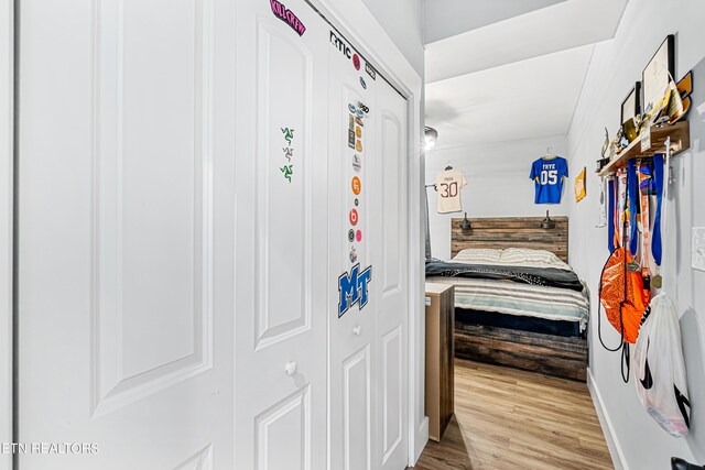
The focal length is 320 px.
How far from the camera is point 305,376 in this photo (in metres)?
0.99

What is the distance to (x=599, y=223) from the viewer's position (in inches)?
81.1

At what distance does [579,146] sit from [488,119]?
3.63 ft

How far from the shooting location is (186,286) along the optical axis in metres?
0.65

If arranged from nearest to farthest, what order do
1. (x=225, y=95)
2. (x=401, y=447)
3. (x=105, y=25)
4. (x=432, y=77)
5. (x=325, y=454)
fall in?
(x=105, y=25) → (x=225, y=95) → (x=325, y=454) → (x=401, y=447) → (x=432, y=77)

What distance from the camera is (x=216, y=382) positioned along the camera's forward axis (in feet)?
2.30

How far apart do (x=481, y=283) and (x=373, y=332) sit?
7.27ft

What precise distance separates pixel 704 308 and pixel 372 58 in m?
1.39

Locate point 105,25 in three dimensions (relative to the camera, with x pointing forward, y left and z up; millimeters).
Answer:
(523, 407, 344)

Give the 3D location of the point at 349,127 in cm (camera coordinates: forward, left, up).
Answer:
(123, 1, 42)

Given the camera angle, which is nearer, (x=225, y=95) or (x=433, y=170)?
(x=225, y=95)

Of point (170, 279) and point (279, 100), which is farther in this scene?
point (279, 100)

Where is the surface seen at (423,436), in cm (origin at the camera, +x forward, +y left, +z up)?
(189, -42, -120)

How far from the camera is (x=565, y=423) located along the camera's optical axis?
2141 mm

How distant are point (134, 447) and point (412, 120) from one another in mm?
1730

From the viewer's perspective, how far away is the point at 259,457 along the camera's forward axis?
821 millimetres

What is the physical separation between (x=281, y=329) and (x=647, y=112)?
151 centimetres

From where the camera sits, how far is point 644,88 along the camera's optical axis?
124 centimetres

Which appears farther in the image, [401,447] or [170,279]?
[401,447]

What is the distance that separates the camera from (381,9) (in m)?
1.36

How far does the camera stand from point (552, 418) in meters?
2.19

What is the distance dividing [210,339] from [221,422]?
7.7 inches

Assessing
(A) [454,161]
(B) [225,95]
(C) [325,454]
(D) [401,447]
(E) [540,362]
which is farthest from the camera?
(A) [454,161]
